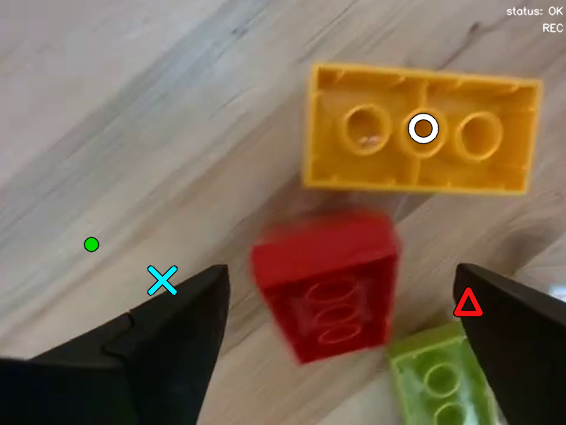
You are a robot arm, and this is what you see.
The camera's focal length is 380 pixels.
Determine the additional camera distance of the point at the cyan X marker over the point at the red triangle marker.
34 mm
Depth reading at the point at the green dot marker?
126 mm
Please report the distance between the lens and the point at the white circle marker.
100 mm
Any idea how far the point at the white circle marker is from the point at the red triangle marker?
47 mm
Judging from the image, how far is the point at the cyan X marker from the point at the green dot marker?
25 mm
